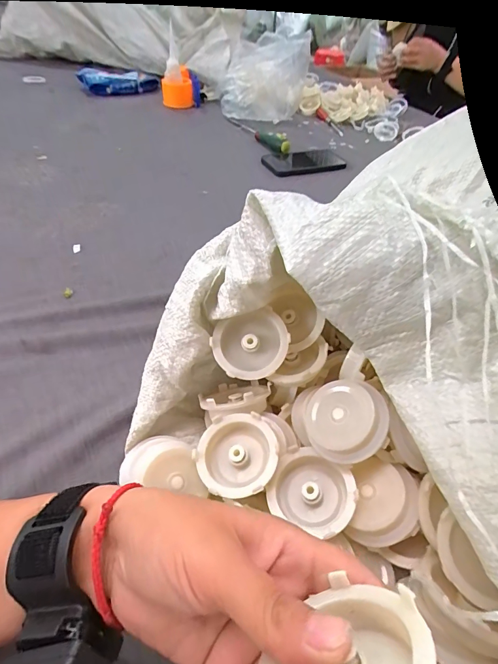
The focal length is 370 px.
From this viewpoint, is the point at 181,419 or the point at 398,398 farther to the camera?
the point at 181,419

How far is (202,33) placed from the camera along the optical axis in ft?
2.563

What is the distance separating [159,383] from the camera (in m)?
0.289

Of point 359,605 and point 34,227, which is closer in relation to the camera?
point 359,605

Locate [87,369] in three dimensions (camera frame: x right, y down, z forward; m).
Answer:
(-0.157, 0.036, 0.358)

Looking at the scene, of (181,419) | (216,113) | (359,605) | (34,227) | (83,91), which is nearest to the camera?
(359,605)

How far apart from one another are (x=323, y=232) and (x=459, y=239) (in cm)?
6.9

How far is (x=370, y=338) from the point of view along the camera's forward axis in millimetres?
223

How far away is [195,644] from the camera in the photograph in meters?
0.157

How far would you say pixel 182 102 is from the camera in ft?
2.927

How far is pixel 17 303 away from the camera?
1.355ft

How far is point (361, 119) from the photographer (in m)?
0.865

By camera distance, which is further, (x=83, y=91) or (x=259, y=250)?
(x=83, y=91)

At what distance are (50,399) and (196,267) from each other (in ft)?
0.586

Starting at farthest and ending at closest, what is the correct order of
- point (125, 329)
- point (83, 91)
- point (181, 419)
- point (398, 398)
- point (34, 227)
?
point (83, 91)
point (34, 227)
point (125, 329)
point (181, 419)
point (398, 398)

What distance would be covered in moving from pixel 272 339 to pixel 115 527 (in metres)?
0.167

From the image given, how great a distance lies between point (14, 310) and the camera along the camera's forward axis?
404 millimetres

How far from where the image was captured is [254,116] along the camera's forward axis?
32.33 inches

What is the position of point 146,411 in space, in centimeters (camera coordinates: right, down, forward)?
(-7.9, 6.1, 28.3)

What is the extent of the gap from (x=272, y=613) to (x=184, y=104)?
1027 millimetres

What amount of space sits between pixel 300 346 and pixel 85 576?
7.62 inches

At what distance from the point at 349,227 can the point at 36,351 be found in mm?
325

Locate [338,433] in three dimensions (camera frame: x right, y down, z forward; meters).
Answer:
(0.058, 0.066, 0.239)
